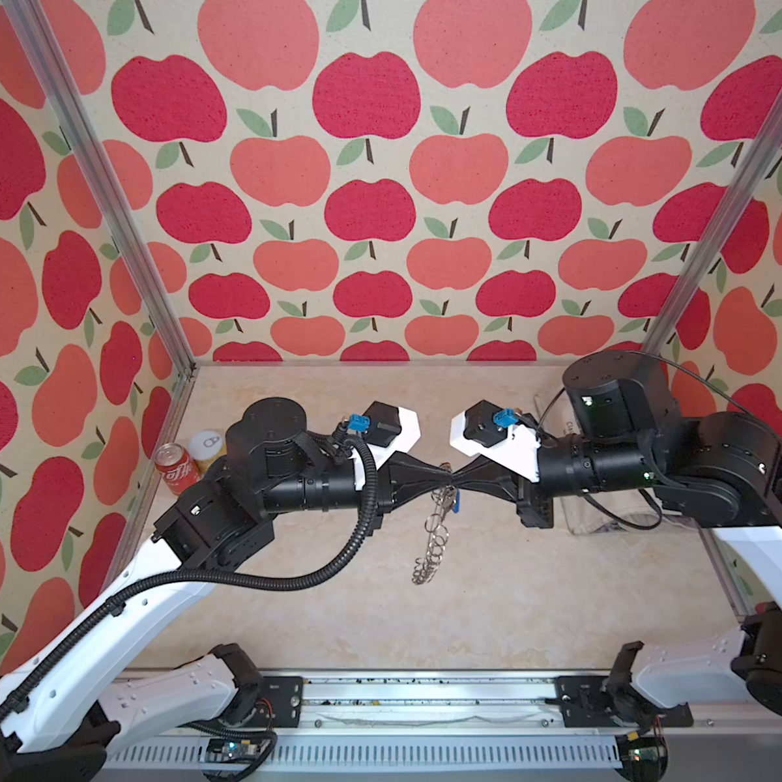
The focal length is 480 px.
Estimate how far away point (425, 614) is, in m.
0.841
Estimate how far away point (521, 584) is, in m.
0.879
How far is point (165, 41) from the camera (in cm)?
76.6
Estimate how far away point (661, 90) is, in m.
0.817
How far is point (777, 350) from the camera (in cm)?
83.2
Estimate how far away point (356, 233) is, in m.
1.023
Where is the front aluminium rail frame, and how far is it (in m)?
(350, 727), 0.735 m
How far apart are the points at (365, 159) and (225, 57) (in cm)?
27.7
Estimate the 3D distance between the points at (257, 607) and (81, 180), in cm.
84.6
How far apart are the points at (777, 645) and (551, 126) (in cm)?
85.3
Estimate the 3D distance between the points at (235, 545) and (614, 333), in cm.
110.5
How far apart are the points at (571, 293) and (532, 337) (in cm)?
14.8
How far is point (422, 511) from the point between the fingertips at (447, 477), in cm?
4.6
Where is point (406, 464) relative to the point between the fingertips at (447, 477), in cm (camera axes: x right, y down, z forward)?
-4.5, -1.7, -2.5
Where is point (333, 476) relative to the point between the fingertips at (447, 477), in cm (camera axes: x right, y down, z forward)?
-12.0, -0.8, -4.7
